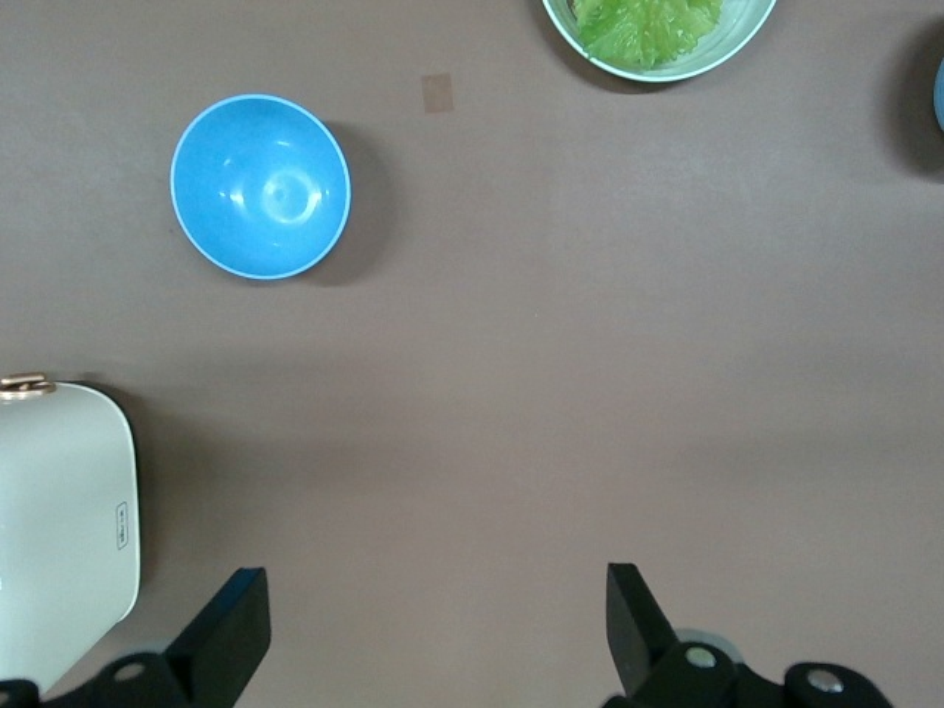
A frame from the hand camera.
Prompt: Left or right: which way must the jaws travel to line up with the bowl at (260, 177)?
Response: Left.

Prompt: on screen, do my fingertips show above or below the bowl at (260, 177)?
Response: Below.

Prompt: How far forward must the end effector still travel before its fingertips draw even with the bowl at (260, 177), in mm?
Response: 319 mm.

